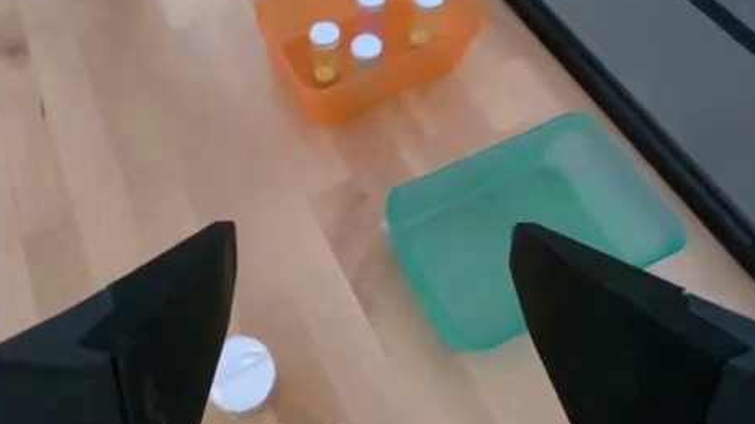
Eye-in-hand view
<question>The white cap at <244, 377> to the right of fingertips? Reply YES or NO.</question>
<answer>NO</answer>
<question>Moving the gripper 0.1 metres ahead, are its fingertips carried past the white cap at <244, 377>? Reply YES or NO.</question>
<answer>NO</answer>
